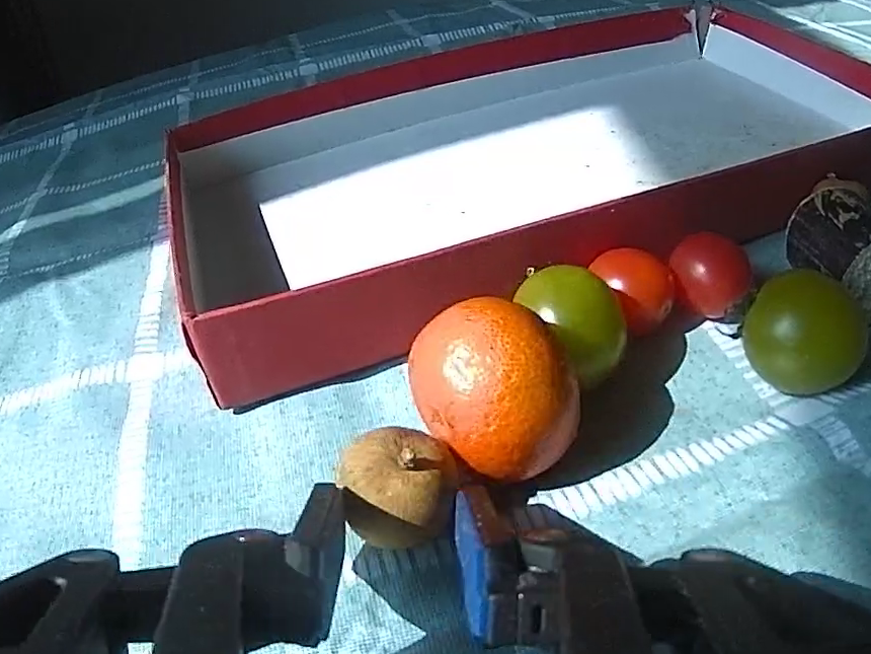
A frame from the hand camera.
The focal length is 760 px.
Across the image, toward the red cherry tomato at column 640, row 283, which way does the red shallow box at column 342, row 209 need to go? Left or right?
right
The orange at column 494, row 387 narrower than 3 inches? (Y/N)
Y
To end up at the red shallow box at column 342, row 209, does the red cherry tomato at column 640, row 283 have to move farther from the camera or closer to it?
farther
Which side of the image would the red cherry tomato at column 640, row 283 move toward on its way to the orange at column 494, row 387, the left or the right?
left
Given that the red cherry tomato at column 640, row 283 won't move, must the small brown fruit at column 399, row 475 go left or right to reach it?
right
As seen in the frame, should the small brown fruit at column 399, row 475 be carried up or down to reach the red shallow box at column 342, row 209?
up
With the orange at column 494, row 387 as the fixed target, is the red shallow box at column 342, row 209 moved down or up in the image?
down
